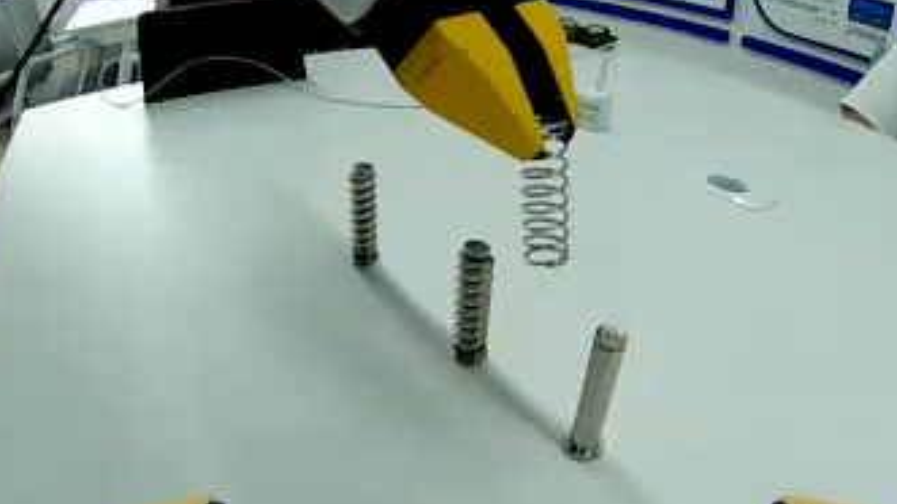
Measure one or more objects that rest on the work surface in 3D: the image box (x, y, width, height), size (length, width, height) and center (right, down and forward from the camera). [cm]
1. silver metal rod: [564, 325, 65, 136]; [1.3, 0.7, 5.7]; [5.2, 5.4, 19.5] cm

